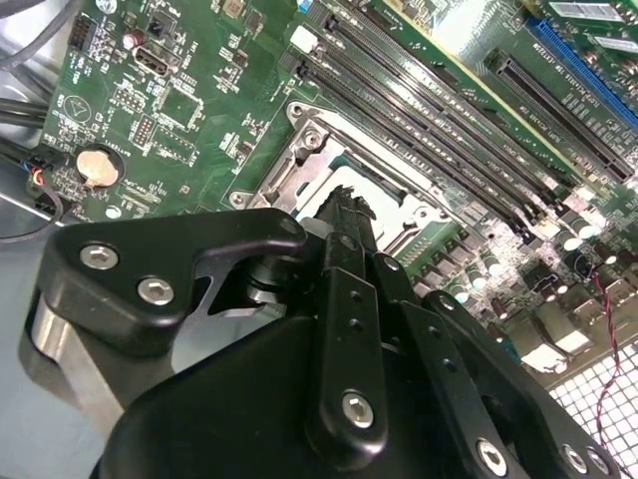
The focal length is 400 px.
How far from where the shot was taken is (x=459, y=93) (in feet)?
0.559

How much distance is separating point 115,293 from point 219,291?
4.1cm

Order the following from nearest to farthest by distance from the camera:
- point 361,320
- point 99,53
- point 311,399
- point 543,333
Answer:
point 311,399
point 361,320
point 99,53
point 543,333

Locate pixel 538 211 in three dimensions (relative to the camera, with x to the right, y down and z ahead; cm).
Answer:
(11.2, -1.3, 19.8)

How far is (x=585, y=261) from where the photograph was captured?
21.2 centimetres

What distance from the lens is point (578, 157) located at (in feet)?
0.623

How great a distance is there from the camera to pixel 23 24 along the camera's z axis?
0.578 ft

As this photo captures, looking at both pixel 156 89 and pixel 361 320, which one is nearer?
pixel 361 320

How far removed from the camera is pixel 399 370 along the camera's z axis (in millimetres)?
85

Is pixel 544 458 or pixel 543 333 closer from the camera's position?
pixel 544 458

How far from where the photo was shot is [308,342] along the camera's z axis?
3.18 inches

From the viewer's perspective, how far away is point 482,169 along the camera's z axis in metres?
0.194

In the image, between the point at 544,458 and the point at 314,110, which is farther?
the point at 314,110

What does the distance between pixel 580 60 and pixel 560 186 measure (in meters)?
0.059

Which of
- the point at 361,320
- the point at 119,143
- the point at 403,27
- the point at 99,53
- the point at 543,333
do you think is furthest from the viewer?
the point at 543,333

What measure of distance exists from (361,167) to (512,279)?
0.120m

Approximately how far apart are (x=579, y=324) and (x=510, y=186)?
96 millimetres

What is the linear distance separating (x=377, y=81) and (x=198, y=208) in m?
0.111

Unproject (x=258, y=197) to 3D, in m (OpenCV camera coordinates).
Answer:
(-0.030, -0.021, 0.201)

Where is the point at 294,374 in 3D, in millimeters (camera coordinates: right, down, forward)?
(-4, 25, 72)

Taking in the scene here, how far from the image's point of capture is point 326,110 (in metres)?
0.180

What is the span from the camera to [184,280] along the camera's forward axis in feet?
0.247

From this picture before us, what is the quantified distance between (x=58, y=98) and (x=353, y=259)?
163mm
